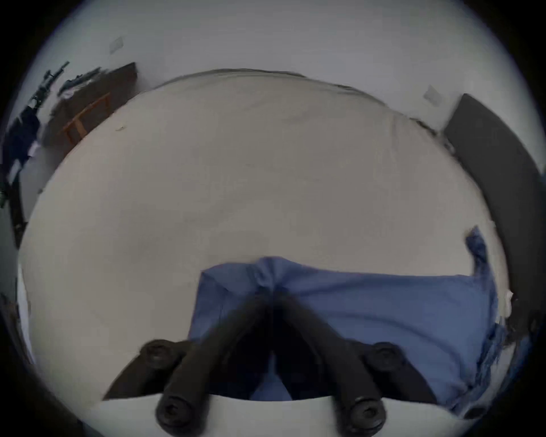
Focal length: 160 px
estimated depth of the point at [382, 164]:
9.6 inches
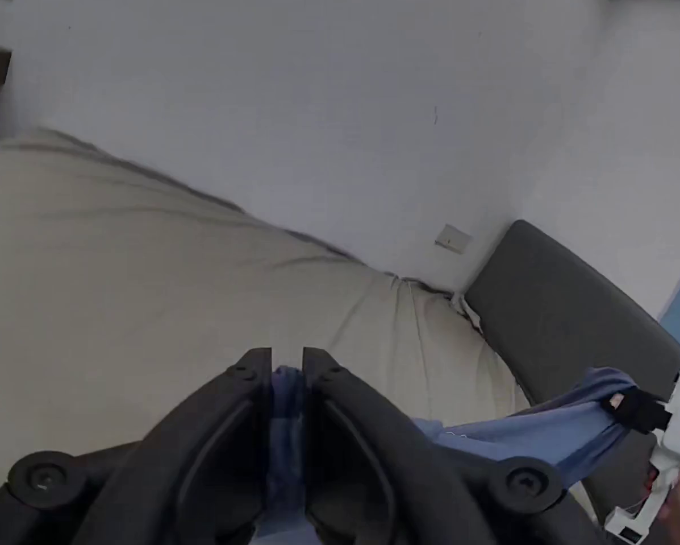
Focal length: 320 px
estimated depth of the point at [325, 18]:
32.5 inches
